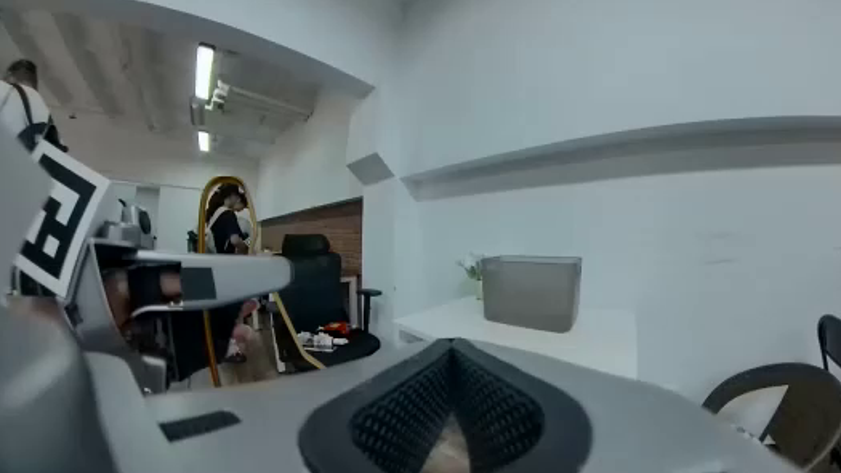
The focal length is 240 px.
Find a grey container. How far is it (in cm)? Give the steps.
Position in the image: (529, 292)
Edge pixels: (484, 294), (577, 294)
Size in the image = 577 - 484 = 93 px
Actual size ~ 32.5 cm
Depth = focal length * actual size / size in the image = 240 * 32.5 / 93 = 83.9 cm
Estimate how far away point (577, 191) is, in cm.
103.6
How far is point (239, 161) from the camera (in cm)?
460.9
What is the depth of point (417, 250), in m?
1.615
